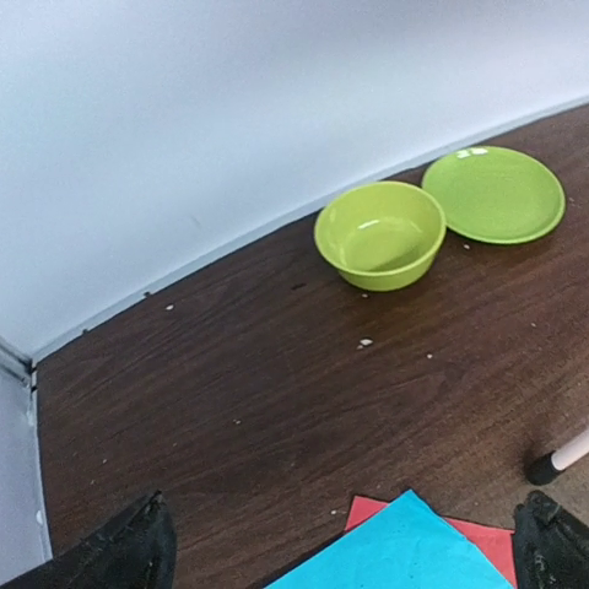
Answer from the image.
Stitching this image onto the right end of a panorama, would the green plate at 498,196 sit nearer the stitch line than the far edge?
No.
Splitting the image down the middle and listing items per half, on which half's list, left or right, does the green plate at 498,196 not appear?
Left.
